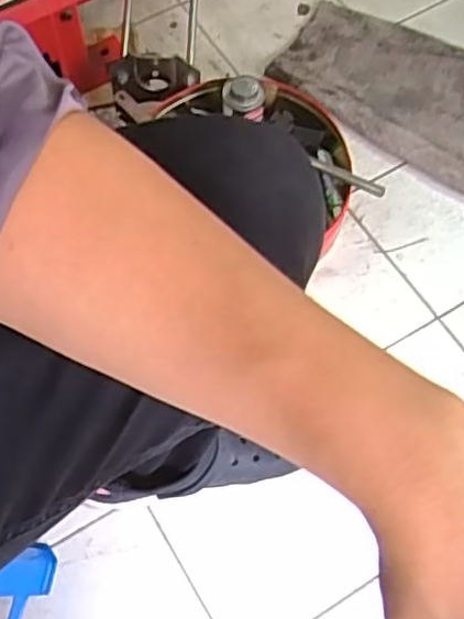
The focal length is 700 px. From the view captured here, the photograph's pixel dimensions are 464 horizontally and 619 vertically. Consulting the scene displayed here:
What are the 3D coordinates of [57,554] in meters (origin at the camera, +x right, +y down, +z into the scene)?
(-0.179, 0.251, 0.698)

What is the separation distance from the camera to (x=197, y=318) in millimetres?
238

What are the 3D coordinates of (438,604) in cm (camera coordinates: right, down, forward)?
(6.2, 8.9, 20.8)

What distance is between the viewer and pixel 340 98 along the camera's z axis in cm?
96.4

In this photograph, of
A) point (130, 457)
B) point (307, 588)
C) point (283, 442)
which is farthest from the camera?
point (307, 588)

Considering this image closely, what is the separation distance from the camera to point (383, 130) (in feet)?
3.078

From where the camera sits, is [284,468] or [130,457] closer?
[130,457]

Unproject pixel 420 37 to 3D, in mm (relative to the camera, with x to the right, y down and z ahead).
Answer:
(262, -376, 1015)

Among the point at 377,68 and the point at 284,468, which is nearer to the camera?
the point at 284,468

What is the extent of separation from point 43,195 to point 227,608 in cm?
55.7

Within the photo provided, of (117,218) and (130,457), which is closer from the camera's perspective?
(117,218)

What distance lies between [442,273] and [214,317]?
2.237ft

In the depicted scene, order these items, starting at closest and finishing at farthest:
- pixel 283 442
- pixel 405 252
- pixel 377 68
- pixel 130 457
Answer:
pixel 283 442, pixel 130 457, pixel 405 252, pixel 377 68

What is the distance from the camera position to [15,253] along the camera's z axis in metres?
0.247

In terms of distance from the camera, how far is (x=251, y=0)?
41.54 inches

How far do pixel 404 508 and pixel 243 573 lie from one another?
529 millimetres

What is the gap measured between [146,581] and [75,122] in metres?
0.551

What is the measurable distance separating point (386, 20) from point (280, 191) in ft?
2.699

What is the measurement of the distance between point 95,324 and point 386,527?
4.67 inches

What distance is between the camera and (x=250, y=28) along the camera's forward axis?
1.019 meters

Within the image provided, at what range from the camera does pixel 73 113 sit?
265mm

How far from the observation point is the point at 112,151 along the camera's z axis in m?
0.265

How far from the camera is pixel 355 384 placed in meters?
0.224
